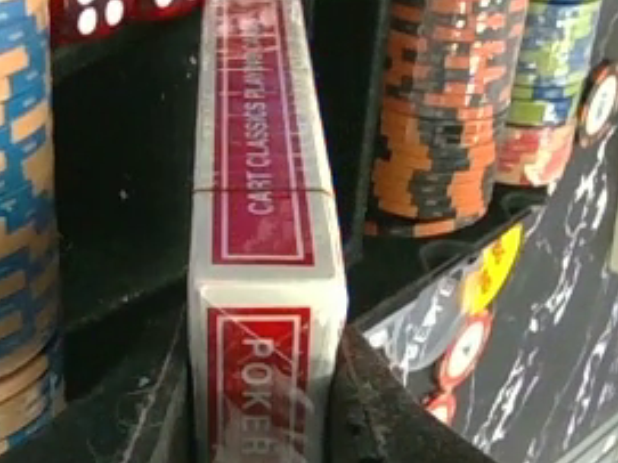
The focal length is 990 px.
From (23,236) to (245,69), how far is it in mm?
44

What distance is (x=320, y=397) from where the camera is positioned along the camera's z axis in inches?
4.84

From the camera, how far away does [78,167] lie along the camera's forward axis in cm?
19.8

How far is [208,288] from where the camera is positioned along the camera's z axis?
0.371ft

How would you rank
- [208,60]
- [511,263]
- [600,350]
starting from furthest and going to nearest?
[600,350], [511,263], [208,60]

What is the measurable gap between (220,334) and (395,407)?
0.023m

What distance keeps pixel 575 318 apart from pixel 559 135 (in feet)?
0.979

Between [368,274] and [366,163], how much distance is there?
3.0 centimetres

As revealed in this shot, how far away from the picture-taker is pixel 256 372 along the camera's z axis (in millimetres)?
120

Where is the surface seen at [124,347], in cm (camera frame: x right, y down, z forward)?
(-4.0, 2.5, 21.2)

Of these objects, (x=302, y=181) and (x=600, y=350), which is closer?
(x=302, y=181)

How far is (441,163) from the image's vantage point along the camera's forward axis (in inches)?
9.70

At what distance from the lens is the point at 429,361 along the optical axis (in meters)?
0.394

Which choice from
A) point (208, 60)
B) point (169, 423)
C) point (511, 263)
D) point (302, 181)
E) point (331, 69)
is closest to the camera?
point (169, 423)

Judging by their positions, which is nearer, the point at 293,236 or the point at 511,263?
the point at 293,236

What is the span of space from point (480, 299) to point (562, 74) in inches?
6.39

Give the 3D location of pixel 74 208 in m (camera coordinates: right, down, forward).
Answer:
(-0.049, -0.005, 0.202)

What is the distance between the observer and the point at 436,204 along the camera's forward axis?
0.252m

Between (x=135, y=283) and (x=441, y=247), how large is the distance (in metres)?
0.091

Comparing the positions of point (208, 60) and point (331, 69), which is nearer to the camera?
point (208, 60)

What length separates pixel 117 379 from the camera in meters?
0.116

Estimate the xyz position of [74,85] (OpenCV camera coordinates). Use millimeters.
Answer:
(-45, -28, 187)

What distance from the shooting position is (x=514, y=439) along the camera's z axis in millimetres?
560
